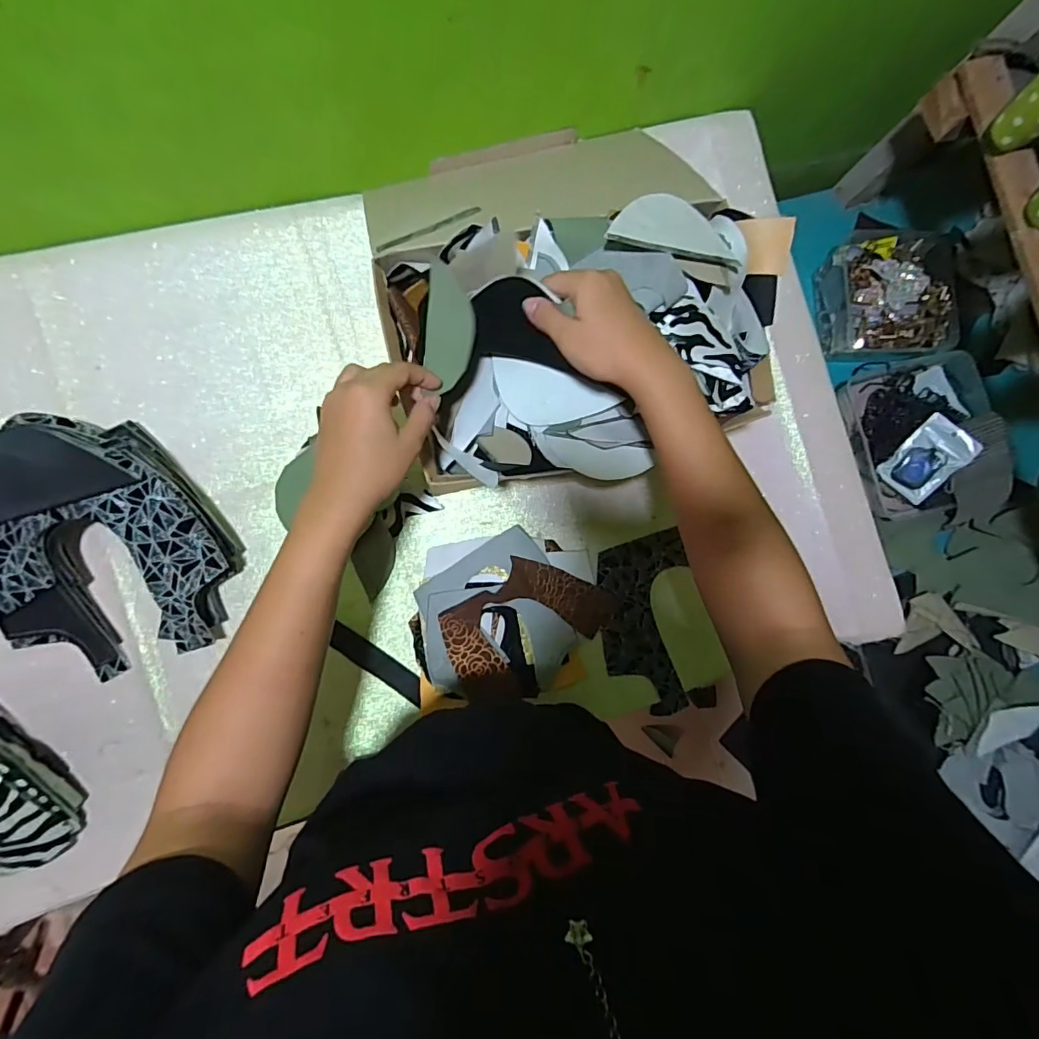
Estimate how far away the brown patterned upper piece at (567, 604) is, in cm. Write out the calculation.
Opposite edges: (462, 695), (599, 587)
Real span ≈ 17.6 cm
Span in pixels = sqrt((599 - 462)^2 + (695 - 587)^2) = 174 px
Focal length ≈ 510 px
Depth = focal length * real span / span in pixels = 510 * 17.6 / 174 = 51.6 cm
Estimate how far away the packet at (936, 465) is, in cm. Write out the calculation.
Opposite edges: (896, 492), (962, 429)
Real span ≈ 11.8 cm
Span in pixels = sqrt((962 - 896)^2 + (492 - 429)^2) = 91 px
Depth = focal length * real span / span in pixels = 510 * 11.8 / 91 = 66.1 cm
